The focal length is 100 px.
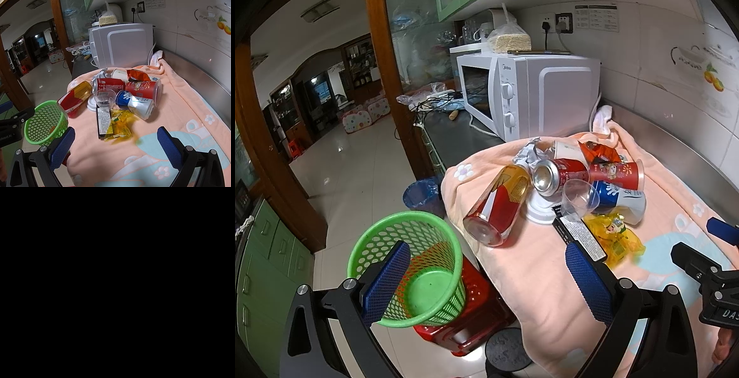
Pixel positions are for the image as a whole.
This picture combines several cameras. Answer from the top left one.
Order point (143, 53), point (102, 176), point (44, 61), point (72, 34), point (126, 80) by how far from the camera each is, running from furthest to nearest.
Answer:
point (44, 61), point (72, 34), point (143, 53), point (126, 80), point (102, 176)

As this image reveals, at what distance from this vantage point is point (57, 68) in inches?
112.77

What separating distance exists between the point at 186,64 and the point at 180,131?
0.281 meters

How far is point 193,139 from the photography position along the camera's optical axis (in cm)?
20.7

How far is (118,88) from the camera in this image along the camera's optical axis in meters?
0.339

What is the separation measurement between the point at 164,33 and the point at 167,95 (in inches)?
13.25

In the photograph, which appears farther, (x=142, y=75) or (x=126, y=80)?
(x=126, y=80)

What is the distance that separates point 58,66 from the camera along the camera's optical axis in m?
3.038

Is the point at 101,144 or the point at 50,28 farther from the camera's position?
the point at 50,28

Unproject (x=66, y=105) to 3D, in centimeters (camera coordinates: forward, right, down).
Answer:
(29.9, -15.8, 3.8)

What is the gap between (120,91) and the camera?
1.024 feet

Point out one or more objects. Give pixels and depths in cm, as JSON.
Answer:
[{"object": "yellow wrapper", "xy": [118, 126], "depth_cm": 26.5}, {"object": "red-and-gold bottle", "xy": [76, 98], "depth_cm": 32.4}, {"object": "red can", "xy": [109, 84], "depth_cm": 32.9}, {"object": "red cup", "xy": [143, 89], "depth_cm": 30.2}, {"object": "paper cup", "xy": [118, 73], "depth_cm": 39.8}, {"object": "black box", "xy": [103, 123], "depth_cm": 27.1}]

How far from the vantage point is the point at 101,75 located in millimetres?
423

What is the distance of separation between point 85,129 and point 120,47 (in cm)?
36.2

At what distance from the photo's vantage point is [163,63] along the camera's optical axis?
1.412ft

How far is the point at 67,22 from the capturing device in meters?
0.847

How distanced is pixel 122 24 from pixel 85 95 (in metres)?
0.334

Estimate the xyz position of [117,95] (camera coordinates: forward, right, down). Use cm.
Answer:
(30.5, 0.6, 0.7)
